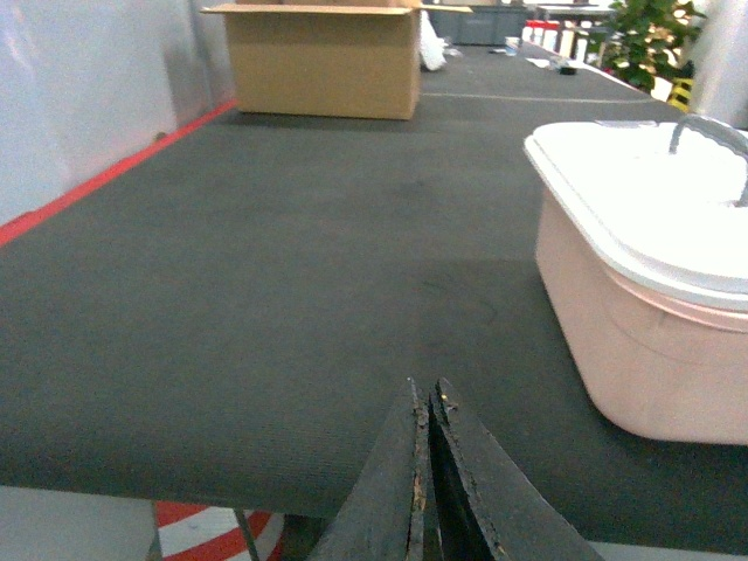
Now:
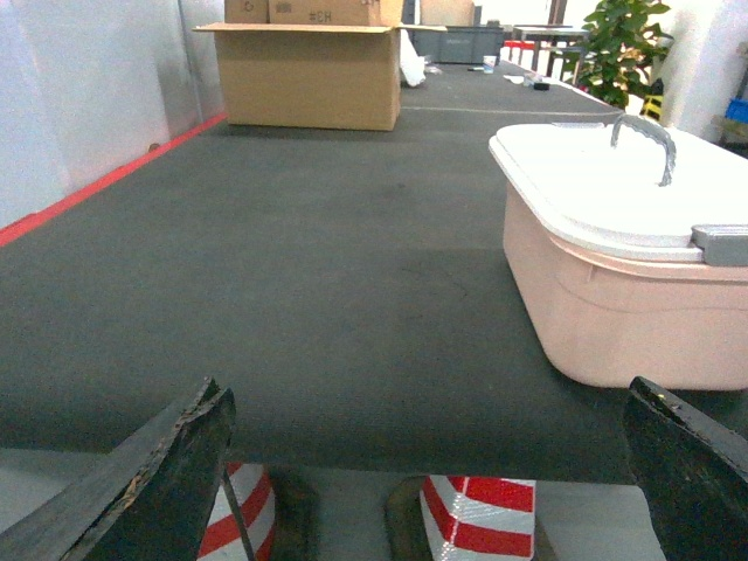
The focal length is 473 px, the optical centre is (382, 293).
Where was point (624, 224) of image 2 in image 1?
[706, 264]
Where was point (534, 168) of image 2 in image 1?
[583, 181]
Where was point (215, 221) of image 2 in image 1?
[221, 223]
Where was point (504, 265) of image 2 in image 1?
[536, 280]
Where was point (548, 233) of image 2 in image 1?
[604, 265]
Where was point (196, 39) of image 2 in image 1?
[205, 21]
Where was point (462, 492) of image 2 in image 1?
hidden
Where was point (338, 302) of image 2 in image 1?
[353, 322]
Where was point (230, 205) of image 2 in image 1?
[238, 204]
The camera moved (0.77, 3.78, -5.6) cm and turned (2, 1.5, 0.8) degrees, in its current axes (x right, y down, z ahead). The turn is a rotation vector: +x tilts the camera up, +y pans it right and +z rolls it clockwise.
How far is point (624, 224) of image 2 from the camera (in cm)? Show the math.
Same point in image 1: (706, 264)
Lens distortion: small
Corrected for the turn = (706, 264) rotated by (-2, -1.5, -0.8) degrees = (687, 277)
Shift in x = 687 − 624 = 63 px
Pixels from centre = 687 − 382 = 305 px
Depth = (focal length × move right − pixels from centre × move ahead) ÷ shift = (473 × 0.77 − 305 × (-5.6)) ÷ 63 = (364.21 − (-1708)) ÷ 63 = 2072.21 ÷ 63 = 32.9 cm
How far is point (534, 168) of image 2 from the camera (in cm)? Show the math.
Same point in image 1: (583, 181)
Lens distortion: small
Corrected for the turn = (583, 181) rotated by (-2, -1.5, -0.8) degrees = (566, 197)
Shift in x = 566 − 534 = 32 px
Pixels from centre = 566 − 382 = 184 px
Depth = (focal length × move right − pixels from centre × move ahead) ÷ shift = (473 × 0.77 − 184 × (-5.6)) ÷ 32 = (364.21 − (-1030.4)) ÷ 32 = 1394.61 ÷ 32 = 43.6 cm
